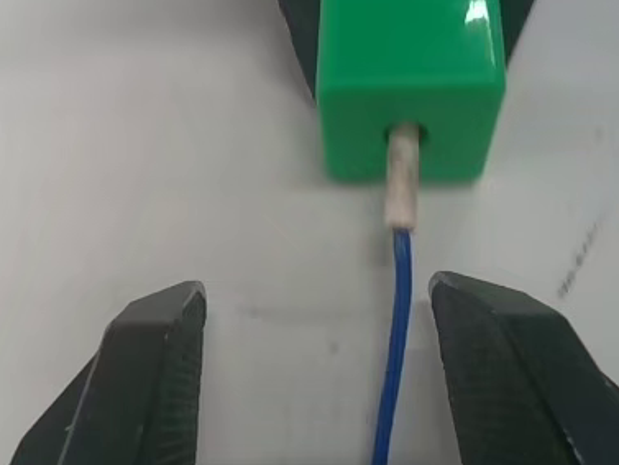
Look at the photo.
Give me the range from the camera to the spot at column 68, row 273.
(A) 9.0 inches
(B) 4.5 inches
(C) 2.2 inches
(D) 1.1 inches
B
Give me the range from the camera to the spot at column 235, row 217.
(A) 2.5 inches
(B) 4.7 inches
B
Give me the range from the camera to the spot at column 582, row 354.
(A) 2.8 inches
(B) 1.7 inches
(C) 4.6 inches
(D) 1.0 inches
A
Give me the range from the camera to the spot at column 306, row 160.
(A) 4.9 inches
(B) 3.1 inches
A
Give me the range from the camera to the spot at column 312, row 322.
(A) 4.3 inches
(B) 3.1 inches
A
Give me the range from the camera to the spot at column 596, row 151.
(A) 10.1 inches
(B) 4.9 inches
B
